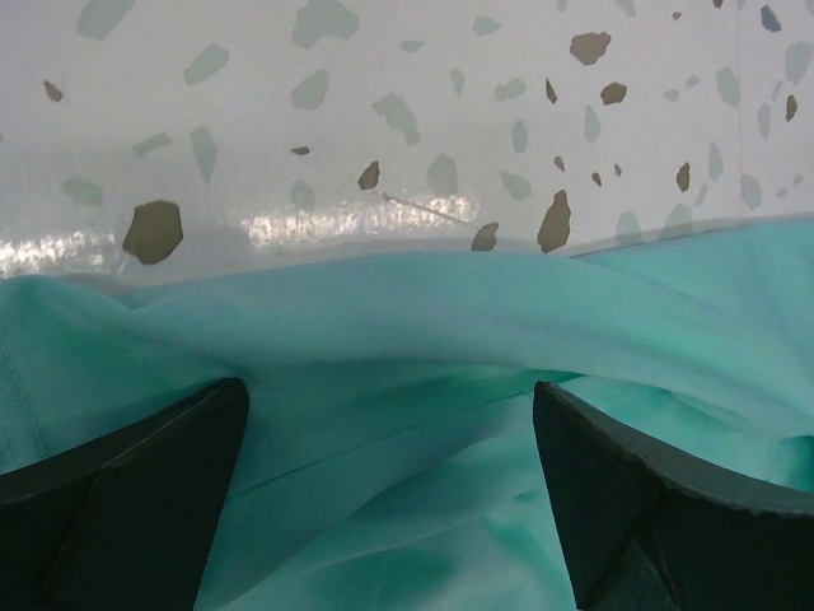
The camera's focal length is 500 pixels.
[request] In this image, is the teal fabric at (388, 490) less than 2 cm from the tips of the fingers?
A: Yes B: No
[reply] B
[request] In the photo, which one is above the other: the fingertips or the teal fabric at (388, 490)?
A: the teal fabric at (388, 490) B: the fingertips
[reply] B
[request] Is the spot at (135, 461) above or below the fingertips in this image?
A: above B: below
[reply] B
